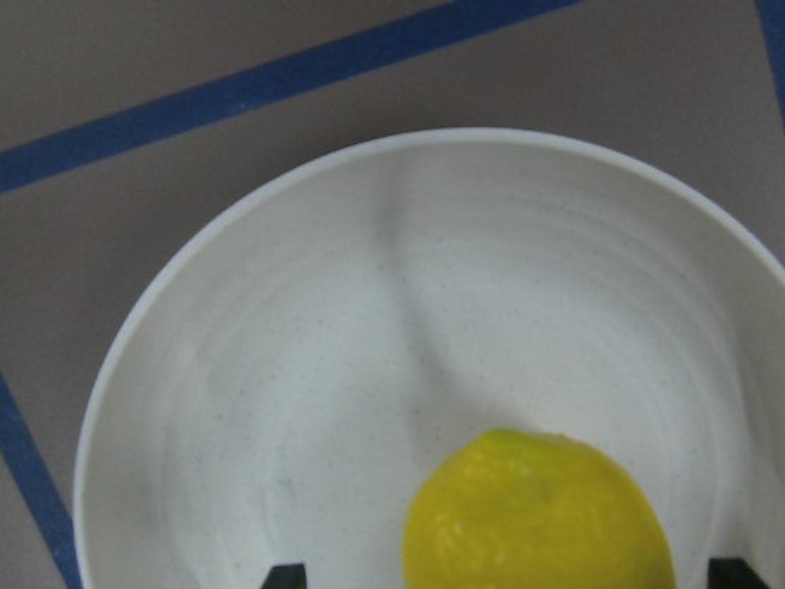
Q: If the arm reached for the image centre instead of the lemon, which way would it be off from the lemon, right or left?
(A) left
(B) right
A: A
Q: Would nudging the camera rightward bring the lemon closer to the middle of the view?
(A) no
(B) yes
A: B
